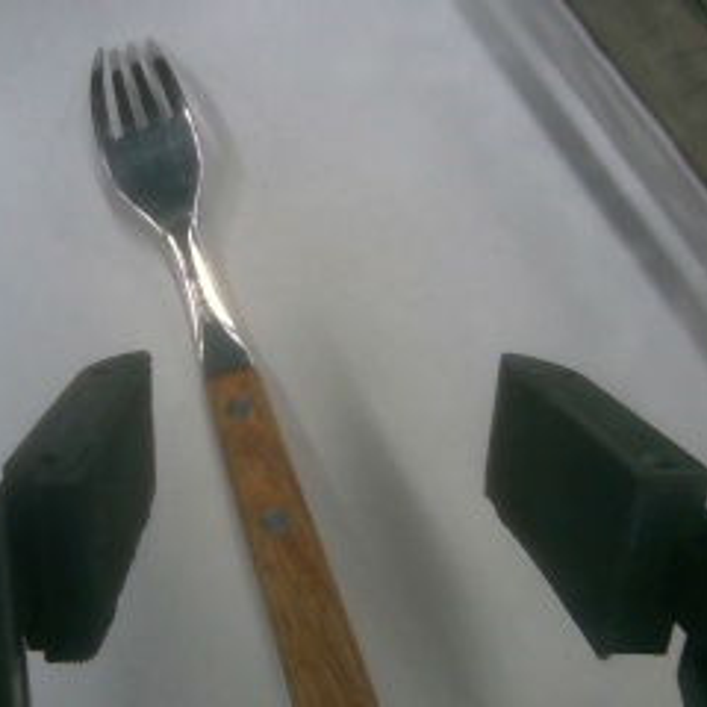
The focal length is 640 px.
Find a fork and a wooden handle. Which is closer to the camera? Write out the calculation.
Fork: at (142, 113), depth: about 16.2 cm
Wooden handle: at (319, 652), depth: about 12.2 cm
Depths: 12.2 < 16.2
Closer to the camera: wooden handle
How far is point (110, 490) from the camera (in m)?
0.080
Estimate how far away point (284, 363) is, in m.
0.158
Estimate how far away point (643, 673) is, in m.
0.136
